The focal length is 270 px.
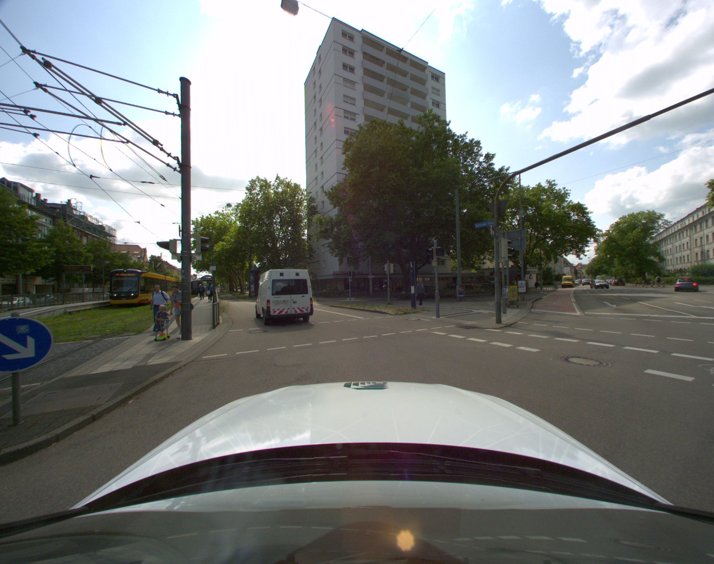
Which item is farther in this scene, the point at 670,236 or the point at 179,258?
the point at 670,236

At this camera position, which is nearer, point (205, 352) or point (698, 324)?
point (205, 352)

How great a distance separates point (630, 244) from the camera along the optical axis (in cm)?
6196

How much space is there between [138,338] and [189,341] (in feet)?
7.43

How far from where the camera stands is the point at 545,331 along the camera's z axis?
840 cm

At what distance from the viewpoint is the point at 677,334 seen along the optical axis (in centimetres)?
747

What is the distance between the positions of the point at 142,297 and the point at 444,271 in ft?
160

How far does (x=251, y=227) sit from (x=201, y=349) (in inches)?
2035

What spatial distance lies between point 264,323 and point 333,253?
2718 cm

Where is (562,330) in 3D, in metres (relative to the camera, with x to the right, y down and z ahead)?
(6.43, 1.59, 8.57)

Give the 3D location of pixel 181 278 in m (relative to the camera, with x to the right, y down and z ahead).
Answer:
(-5.43, -0.07, 8.05)

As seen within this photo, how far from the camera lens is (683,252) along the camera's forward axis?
221 feet

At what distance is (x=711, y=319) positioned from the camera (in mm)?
9671

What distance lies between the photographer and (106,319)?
15191 millimetres

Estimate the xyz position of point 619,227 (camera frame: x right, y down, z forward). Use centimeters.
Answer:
(6261, -1282, 6493)

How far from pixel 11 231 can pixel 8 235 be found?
51 cm

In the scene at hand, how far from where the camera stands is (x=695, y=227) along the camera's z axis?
58981mm

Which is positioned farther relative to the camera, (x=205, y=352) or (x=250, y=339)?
(x=250, y=339)

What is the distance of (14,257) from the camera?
30998 mm

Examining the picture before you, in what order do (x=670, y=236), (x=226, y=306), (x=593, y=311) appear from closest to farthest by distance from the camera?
(x=593, y=311)
(x=226, y=306)
(x=670, y=236)

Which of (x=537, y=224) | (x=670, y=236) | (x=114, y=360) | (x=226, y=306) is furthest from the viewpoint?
(x=670, y=236)

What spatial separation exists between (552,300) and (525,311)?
10384mm

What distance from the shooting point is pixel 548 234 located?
43441 mm
